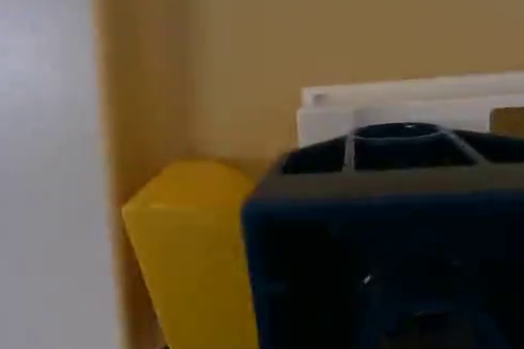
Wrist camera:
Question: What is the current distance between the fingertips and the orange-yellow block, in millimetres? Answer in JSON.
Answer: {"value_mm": 46}

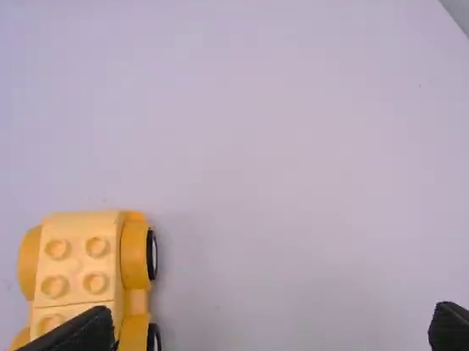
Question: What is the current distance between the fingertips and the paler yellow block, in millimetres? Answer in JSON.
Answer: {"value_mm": 98}

